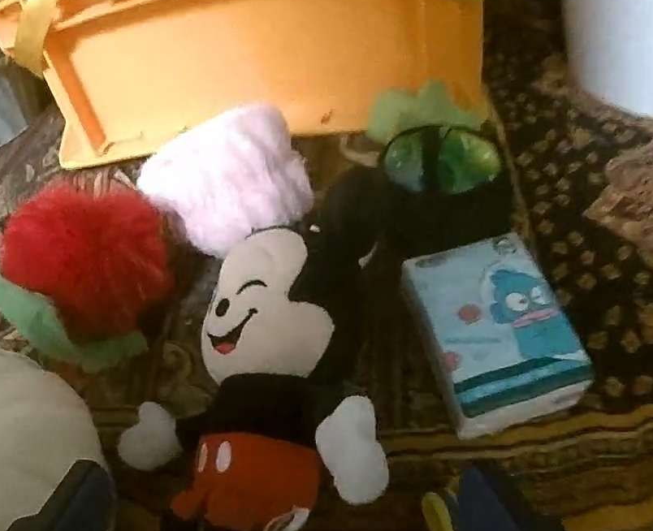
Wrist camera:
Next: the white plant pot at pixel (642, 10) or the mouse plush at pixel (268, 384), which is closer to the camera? mouse plush
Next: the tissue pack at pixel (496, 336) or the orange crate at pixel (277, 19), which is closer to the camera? tissue pack
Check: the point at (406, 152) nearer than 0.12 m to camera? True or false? false
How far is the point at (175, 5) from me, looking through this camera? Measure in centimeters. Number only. 24.3
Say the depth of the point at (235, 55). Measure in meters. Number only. 0.272
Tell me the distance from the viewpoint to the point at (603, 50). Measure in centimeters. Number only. 29.7
